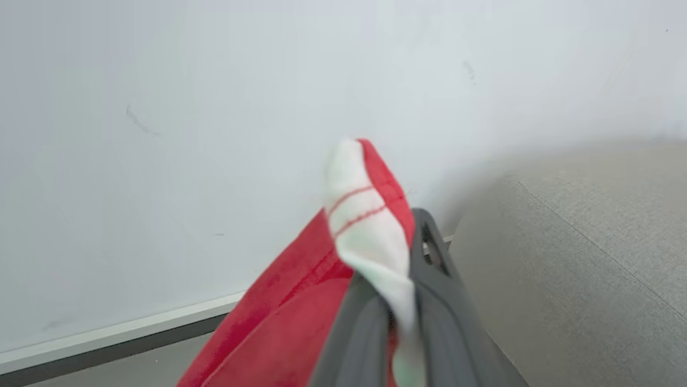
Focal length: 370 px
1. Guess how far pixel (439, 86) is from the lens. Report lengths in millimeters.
I'd estimate 539 millimeters.
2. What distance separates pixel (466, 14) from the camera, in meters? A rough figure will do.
That's 0.49 meters.
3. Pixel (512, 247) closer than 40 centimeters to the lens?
No.
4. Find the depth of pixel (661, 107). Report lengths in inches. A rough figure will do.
The camera is 34 inches from pixel (661, 107).
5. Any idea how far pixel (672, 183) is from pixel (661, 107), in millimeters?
Best guess: 559 millimeters.
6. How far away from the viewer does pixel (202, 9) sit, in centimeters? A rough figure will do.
Somewhere near 37 centimeters.
